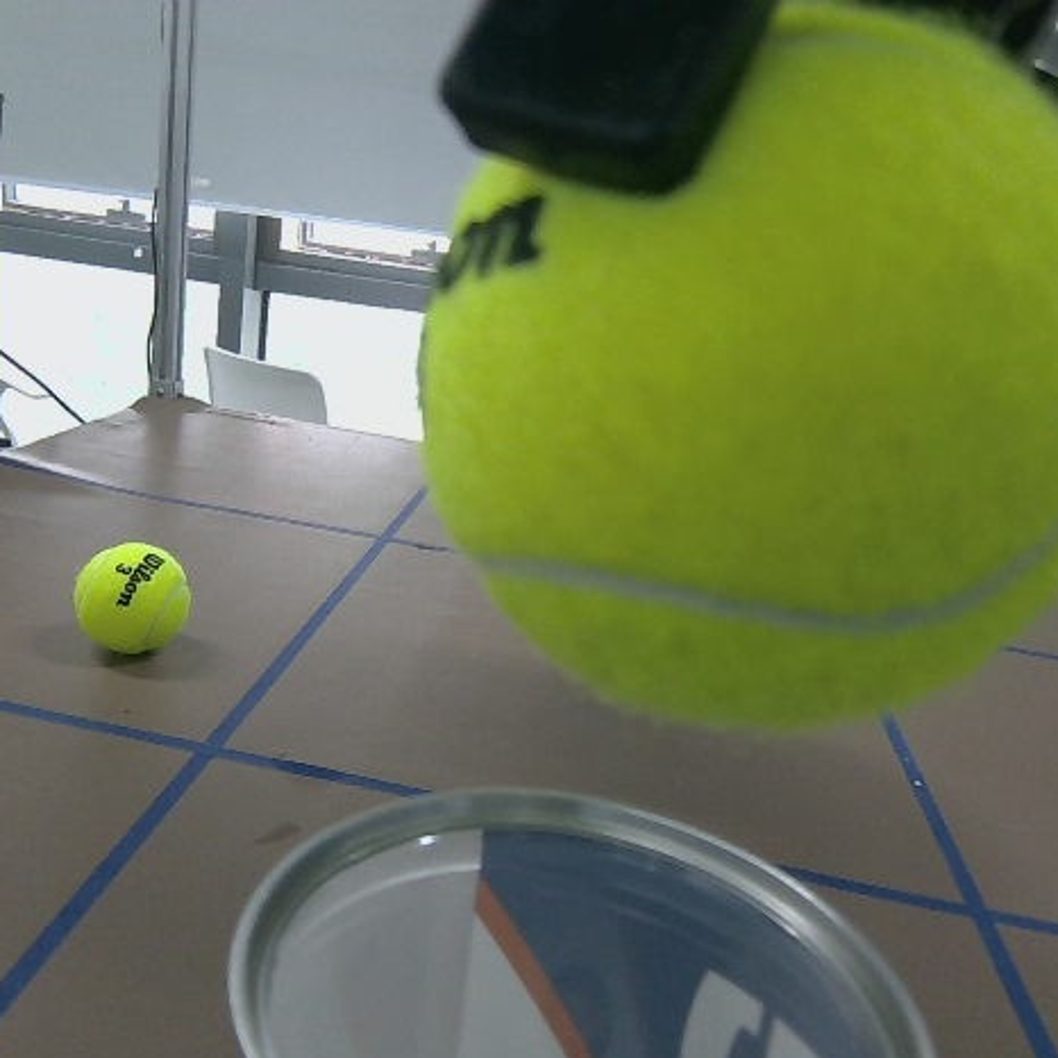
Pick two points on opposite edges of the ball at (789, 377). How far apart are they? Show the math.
Physical span ≈ 5.4 cm
Opposite edges: (687, 182), (948, 681)
Span in pixels = √((948 − 687)² + (681 − 182)²) = 563 px
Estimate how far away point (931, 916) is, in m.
0.51
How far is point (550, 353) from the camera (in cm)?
9.6
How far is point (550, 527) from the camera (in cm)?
10.1
